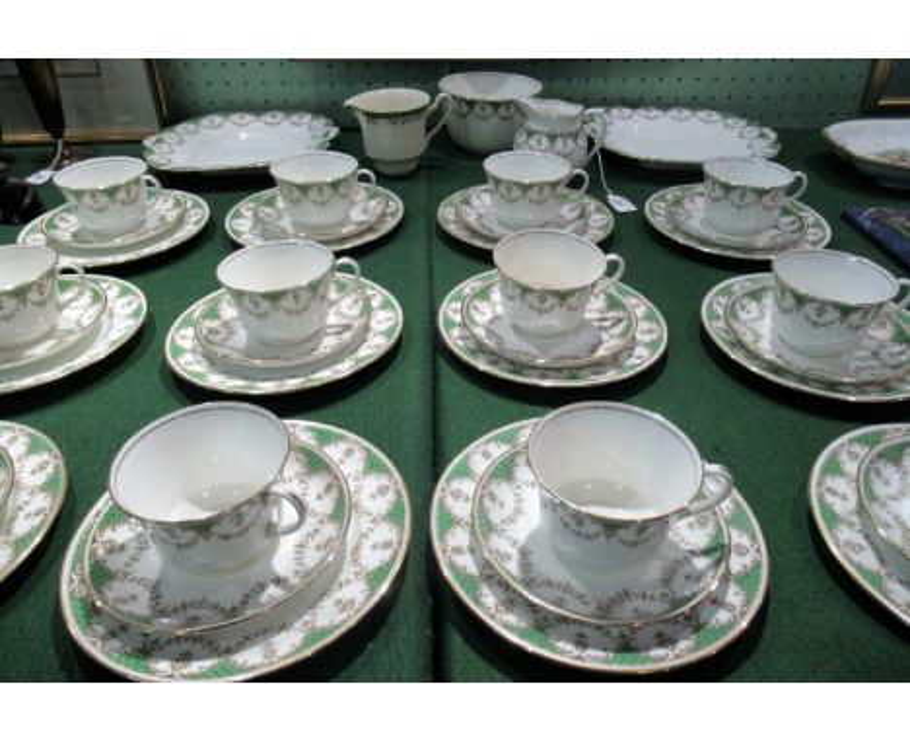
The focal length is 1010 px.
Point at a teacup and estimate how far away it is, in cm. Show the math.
Pixel: (617, 481)
Opposite edges: (531, 469), (728, 495)
Span in the image = √((728 − 531)² + (495 − 469)²) = 199 px
True span ≈ 10.0 cm
Distance = focal length × true span / span in the image = 1010 × 10.0 / 199 = 50.8 cm
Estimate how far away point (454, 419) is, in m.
0.591
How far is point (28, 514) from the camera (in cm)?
51.2
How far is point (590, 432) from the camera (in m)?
0.520
